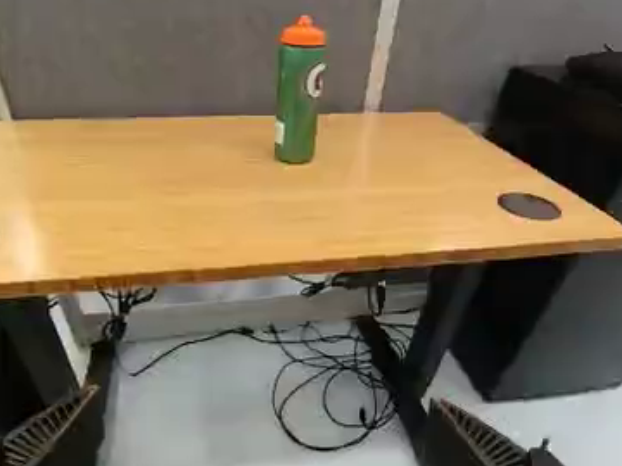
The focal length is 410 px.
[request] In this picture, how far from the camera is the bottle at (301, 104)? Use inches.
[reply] 28.5 in
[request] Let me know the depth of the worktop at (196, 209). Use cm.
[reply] 59.3 cm
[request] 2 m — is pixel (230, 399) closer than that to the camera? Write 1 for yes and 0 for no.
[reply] 1
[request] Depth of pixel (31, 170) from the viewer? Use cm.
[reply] 65.7 cm
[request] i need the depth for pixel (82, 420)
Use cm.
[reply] 14.2 cm
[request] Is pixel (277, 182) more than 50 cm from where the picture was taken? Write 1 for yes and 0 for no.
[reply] 1
